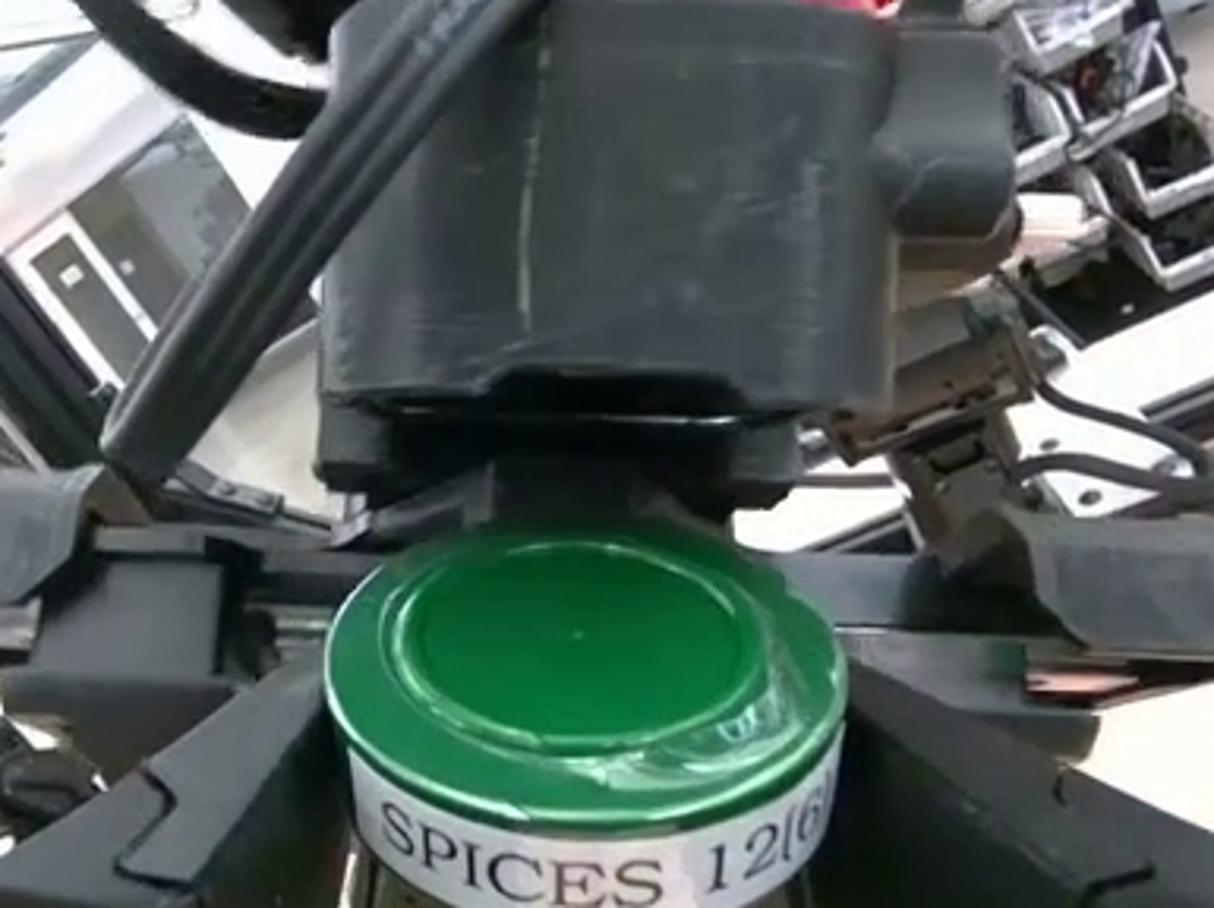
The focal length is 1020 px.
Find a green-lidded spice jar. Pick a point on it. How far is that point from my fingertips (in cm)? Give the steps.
Where the fingertips would meet: at (561, 681), depth ≈ 10.9 cm
Green-lidded spice jar: at (588, 676), depth ≈ 8.2 cm
Forward = object depth - fingertip depth = 8.2 - 10.9 = -2.7 cm
Right of the fingertips ≈ 0.0 cm
Down from the fingertips ≈ -0.5 cm
Total distance = sqrt(forward^2 + right^2 + down^2) = sqrt((-2.7)^2 + 0.0^2 + (-0.5)^2) = 2.7 cm
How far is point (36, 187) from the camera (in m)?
4.117
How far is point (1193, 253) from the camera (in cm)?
181.4
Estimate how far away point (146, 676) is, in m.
0.120
